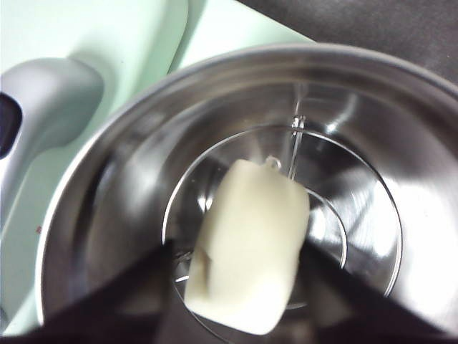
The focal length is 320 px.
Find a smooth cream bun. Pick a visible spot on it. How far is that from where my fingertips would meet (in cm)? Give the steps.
Where the fingertips would meet: pixel (237, 248), depth ≈ 12.3 cm
Smooth cream bun: pixel (250, 247), depth ≈ 10.8 cm
Ahead = object depth - fingertip depth = 10.8 - 12.3 = -1.5 cm
Right of the fingertips ≈ 0.4 cm
Down from the fingertips ≈ -0.4 cm
Total distance = √(ahead² + right² + down²) = √((-1.5)² + 0.4² + (-0.4)²) = 1.6 cm
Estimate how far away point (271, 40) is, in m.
0.154
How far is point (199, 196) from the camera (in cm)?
15.3
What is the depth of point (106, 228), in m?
0.114
